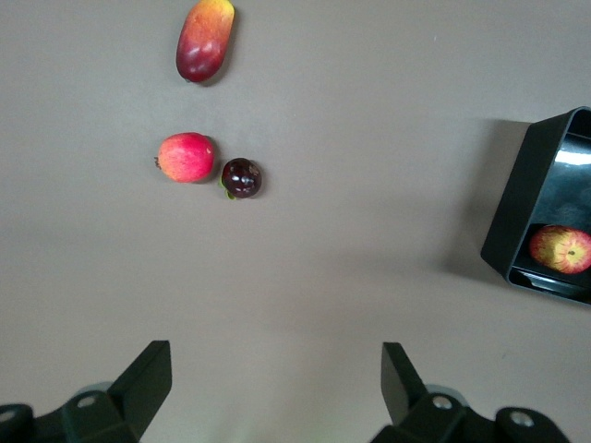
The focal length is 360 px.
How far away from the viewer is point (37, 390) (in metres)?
0.665

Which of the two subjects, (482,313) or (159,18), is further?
(482,313)

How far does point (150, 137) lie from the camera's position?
0.568 m

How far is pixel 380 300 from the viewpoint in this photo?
1.975ft

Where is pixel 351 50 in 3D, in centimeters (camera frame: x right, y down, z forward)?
(7.9, -26.0, 52.9)

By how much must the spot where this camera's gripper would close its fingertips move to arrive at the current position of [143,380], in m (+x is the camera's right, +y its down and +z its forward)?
(-0.044, -0.008, -0.041)

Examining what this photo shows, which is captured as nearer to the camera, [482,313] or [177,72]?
[177,72]

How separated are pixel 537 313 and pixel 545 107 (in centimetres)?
33.2

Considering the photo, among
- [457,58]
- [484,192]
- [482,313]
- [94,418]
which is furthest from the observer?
[482,313]

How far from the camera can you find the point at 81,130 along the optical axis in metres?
0.570

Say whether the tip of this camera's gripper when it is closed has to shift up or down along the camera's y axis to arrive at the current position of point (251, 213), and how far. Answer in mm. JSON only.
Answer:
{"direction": "up", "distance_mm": 81}

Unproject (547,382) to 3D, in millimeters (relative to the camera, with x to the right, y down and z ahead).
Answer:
(432, 273, 616)

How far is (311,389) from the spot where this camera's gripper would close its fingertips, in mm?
531

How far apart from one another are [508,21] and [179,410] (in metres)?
0.840

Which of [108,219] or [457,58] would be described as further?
[108,219]

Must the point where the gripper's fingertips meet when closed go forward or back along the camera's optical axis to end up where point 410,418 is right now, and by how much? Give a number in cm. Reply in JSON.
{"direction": "back", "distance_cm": 6.7}

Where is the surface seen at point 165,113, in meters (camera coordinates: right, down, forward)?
(-0.208, -0.175, 0.559)

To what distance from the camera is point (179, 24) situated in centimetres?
53.3

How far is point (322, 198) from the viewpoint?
574 mm

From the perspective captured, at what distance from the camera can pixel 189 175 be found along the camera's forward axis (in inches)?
20.44

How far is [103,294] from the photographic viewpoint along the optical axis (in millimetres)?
624

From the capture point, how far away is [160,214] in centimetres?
59.1

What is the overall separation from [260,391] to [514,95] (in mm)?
643

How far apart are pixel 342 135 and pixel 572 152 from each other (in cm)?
35.4

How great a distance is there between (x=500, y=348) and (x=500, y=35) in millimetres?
499

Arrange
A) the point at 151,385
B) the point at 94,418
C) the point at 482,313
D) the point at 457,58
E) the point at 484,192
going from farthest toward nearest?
the point at 482,313 → the point at 484,192 → the point at 457,58 → the point at 151,385 → the point at 94,418

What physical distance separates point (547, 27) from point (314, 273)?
1.647ft
